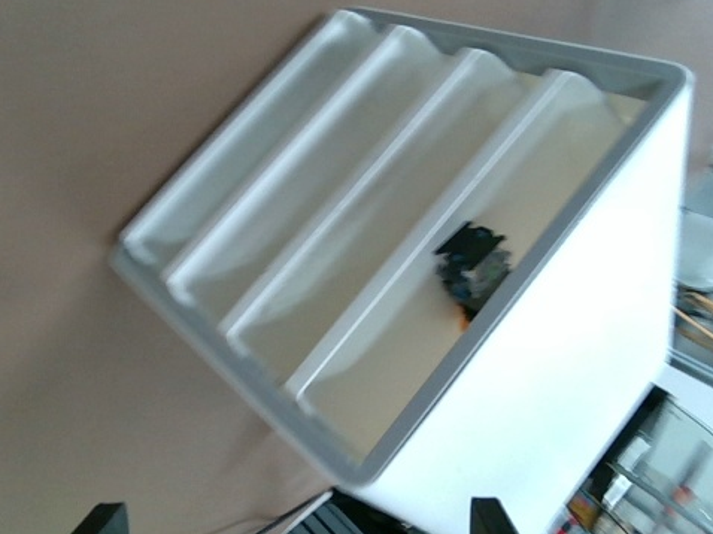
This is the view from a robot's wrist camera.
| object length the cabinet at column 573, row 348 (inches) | 17 |
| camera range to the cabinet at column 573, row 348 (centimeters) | 35 |
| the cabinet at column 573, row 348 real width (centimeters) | 28 |
